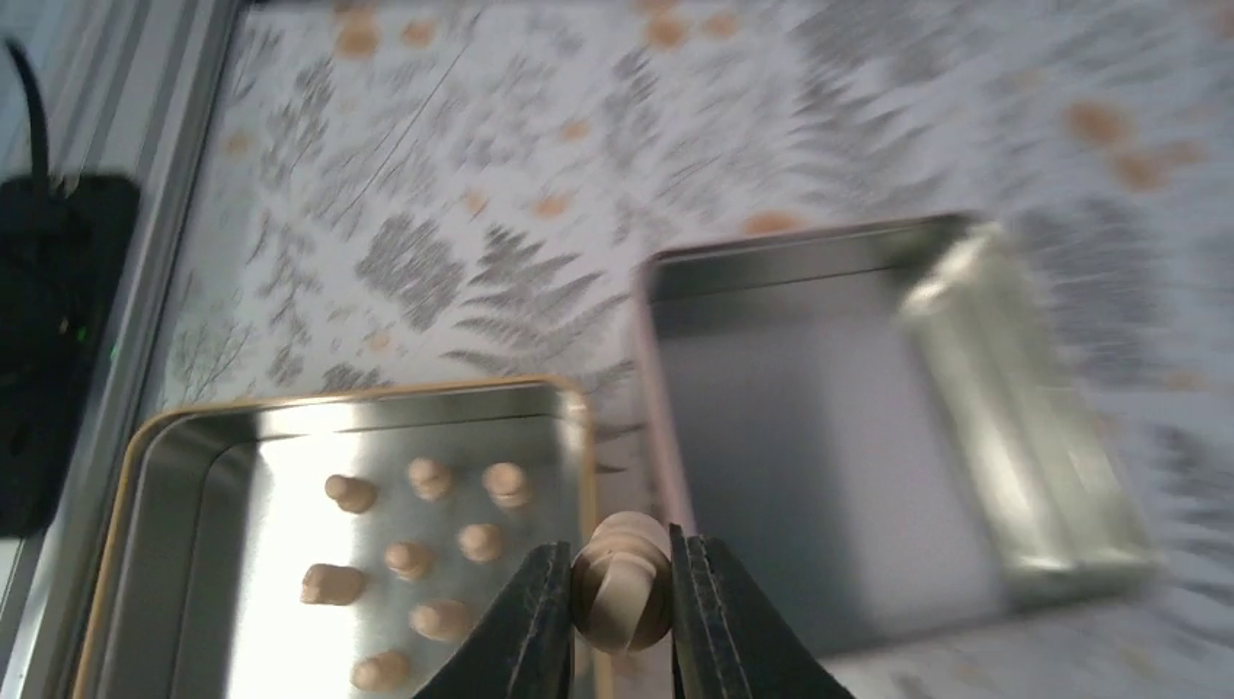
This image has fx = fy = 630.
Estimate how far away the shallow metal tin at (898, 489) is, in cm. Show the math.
True size ≈ 19.0 cm
Opposite edges: (841, 229), (929, 630)
Size in pixels = √((929 - 841)² + (630 - 229)²) = 411 px
Depth = focal length × true size / size in pixels = 630 × 19.0 / 411 = 29.1 cm
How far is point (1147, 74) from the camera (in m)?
0.418
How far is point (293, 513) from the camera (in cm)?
28.6
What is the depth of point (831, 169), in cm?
37.9
